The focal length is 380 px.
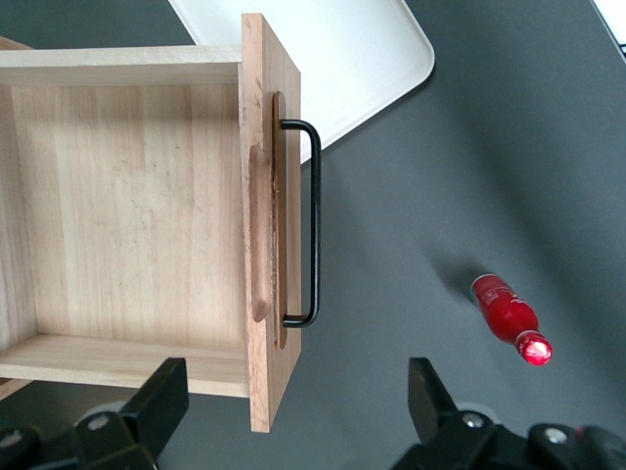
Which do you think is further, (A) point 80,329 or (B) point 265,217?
(A) point 80,329

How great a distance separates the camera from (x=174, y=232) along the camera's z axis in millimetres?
383

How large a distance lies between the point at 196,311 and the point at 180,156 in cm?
15.9

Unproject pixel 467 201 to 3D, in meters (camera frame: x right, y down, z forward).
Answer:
(0.210, -0.048, 0.528)

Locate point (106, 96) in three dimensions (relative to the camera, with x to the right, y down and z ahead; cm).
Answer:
(-20.9, -13.7, 36.9)

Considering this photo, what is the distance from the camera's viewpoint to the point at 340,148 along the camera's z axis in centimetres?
54.6

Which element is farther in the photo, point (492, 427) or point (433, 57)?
point (433, 57)

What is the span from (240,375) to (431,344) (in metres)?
0.338

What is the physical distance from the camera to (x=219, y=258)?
0.379 metres

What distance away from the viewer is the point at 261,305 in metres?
0.287

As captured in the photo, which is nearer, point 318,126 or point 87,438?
point 87,438

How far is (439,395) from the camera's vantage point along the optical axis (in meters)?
0.110

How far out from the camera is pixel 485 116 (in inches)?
19.96

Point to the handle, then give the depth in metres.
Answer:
(313, 225), 0.306 metres

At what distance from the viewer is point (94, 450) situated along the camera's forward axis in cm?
8.7

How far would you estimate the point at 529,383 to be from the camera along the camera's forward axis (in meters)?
0.552

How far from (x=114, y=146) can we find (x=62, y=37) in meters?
0.373
